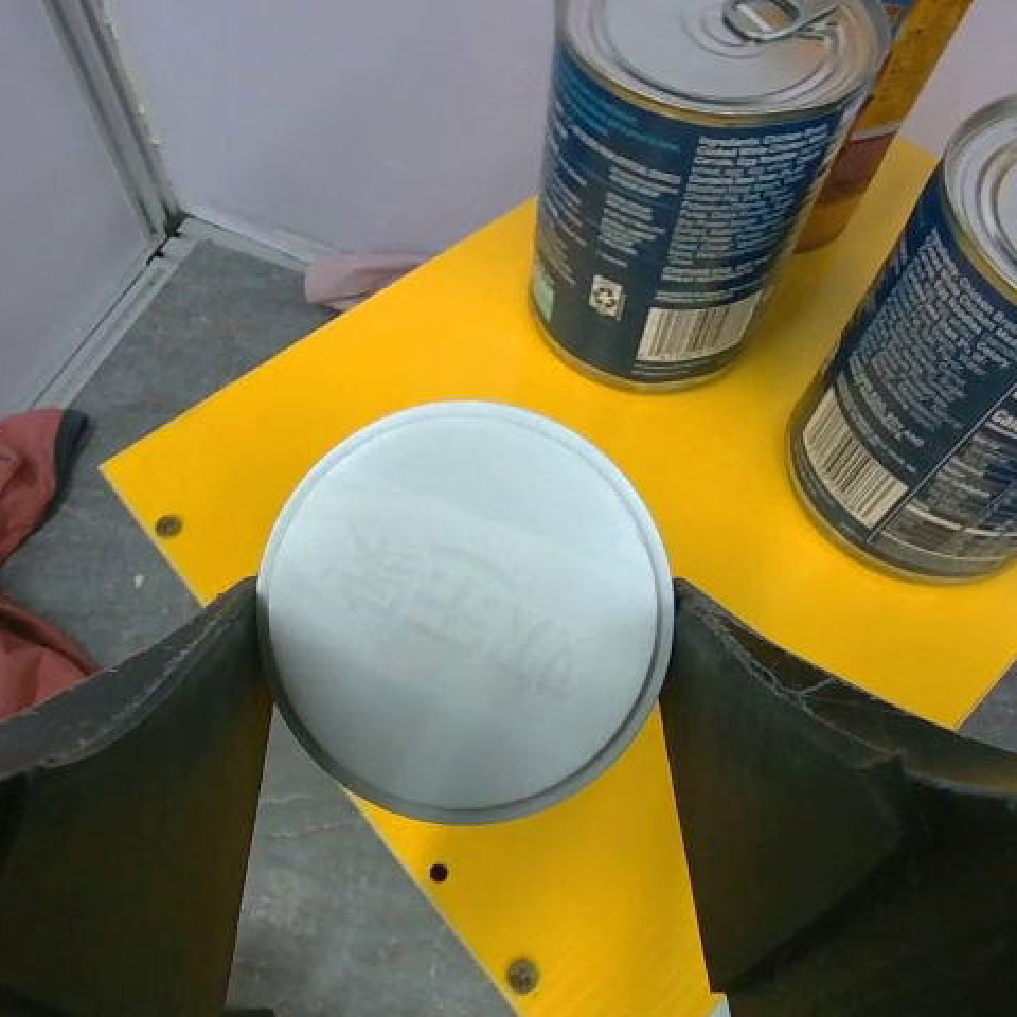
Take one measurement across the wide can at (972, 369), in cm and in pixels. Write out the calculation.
Physical size ≈ 12.5 cm
Opposite edges: (972, 117), (972, 575)
Size in pixels = 575 − 117 = 458 px
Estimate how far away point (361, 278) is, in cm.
72.5
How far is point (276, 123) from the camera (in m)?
0.682
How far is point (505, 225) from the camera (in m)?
0.328
